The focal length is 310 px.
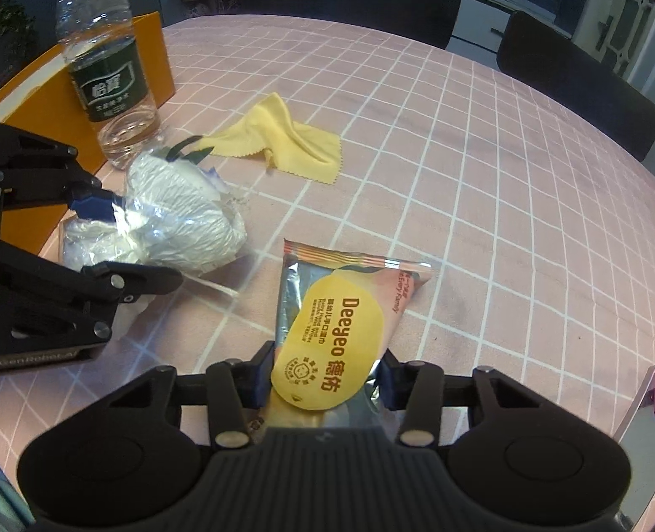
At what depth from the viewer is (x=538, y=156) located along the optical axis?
1.015 ft

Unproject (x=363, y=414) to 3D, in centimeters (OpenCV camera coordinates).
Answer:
(1.4, 5.8, 11.4)

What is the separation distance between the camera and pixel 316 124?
29.5cm

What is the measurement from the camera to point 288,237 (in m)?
0.22

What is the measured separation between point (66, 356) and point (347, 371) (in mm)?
111

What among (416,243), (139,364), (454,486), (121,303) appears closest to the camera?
(454,486)

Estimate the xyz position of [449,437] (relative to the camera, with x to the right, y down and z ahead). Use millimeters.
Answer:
(72, 100, 155)

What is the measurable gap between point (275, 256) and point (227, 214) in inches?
2.58

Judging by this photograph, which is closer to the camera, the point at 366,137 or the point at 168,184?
the point at 168,184

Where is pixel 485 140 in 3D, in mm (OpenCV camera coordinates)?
(181, -145, 309)

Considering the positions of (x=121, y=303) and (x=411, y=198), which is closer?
(x=121, y=303)

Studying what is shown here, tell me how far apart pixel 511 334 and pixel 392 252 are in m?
0.11

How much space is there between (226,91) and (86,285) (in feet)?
1.04

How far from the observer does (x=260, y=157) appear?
26.4 cm

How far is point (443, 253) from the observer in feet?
0.74

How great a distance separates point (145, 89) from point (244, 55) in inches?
9.76

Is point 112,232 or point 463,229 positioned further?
point 463,229

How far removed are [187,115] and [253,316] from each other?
253 mm

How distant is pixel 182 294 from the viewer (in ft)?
0.64

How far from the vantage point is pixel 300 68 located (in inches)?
14.34

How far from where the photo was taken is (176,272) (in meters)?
0.15

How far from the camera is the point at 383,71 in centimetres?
37.4

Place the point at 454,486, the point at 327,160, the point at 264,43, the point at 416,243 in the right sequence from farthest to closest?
the point at 264,43
the point at 327,160
the point at 416,243
the point at 454,486
